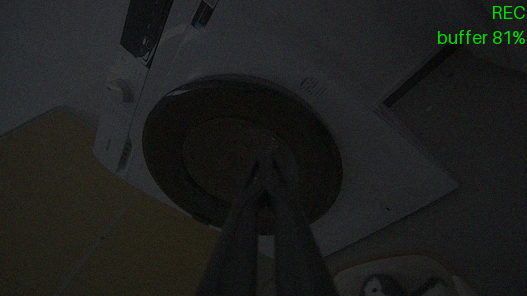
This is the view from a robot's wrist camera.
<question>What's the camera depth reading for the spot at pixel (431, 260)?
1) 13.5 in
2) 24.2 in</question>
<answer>1</answer>
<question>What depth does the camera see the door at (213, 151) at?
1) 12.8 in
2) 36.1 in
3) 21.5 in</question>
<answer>3</answer>
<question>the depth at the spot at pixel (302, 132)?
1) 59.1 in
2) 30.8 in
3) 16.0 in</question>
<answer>3</answer>
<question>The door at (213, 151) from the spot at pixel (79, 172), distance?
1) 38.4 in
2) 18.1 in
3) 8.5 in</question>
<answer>1</answer>
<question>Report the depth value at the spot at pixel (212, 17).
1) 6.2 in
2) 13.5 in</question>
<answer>2</answer>
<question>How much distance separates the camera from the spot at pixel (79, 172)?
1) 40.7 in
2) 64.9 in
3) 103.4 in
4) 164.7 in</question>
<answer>1</answer>
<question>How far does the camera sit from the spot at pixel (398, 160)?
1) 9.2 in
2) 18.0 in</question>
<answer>2</answer>
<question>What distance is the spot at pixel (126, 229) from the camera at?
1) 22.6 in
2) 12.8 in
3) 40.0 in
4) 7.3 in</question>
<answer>3</answer>
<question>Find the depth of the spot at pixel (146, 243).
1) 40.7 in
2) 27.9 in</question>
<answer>1</answer>
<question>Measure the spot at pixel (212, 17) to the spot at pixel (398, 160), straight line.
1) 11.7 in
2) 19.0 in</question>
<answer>2</answer>
